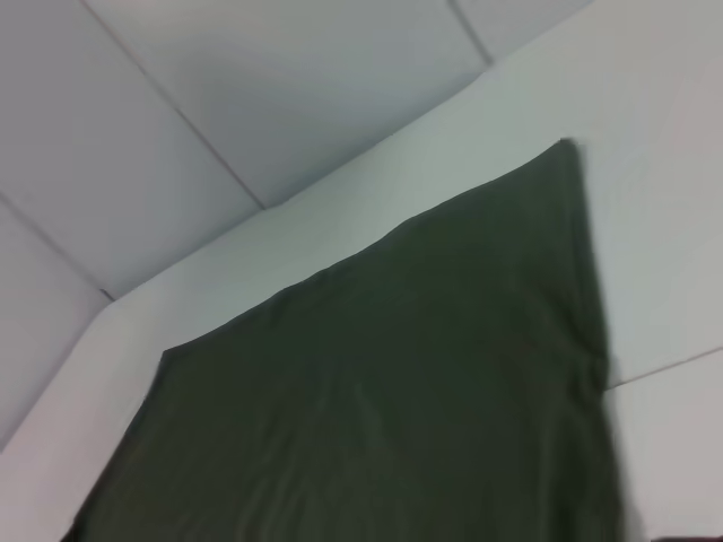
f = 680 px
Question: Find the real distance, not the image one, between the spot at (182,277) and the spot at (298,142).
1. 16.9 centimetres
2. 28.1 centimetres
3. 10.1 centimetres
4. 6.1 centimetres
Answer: 2. 28.1 centimetres

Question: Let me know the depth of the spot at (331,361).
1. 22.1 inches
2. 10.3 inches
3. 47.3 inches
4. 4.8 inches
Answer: 1. 22.1 inches

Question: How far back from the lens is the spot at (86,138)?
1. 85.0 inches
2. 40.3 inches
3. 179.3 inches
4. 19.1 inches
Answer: 2. 40.3 inches

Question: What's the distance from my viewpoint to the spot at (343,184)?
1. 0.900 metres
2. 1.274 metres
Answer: 1. 0.900 metres

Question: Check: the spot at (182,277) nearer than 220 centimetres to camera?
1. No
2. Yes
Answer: 2. Yes

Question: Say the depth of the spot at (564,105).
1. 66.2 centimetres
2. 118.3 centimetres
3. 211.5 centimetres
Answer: 1. 66.2 centimetres

